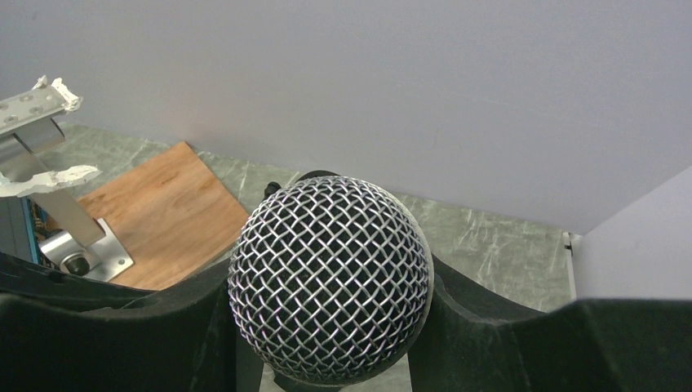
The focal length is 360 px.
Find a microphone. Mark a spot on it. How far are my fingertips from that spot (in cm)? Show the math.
Where the fingertips would meet: pixel (338, 239), depth ~ 14.9 cm
Microphone: pixel (330, 269), depth ~ 7.9 cm
Ahead = object depth - fingertip depth = 7.9 - 14.9 = -7.0 cm
Right of the fingertips ~ 0.1 cm
Down from the fingertips ~ -0.2 cm
Straight-line distance = sqrt(ahead**2 + right**2 + down**2) = sqrt((-7.0)**2 + 0.1**2 + (-0.2)**2) = 7.0 cm
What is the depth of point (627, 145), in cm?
44.2
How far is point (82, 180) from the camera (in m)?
0.354
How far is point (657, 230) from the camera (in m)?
0.472
